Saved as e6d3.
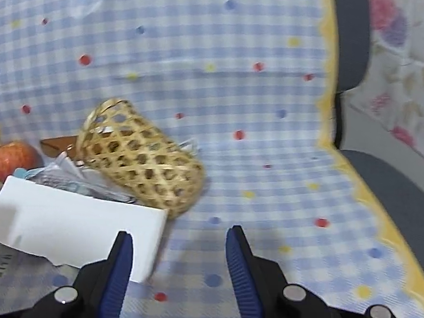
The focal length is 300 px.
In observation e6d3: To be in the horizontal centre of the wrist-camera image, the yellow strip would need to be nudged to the left.
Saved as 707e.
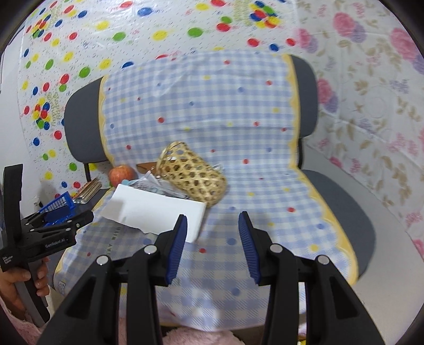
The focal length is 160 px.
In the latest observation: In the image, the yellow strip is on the right.
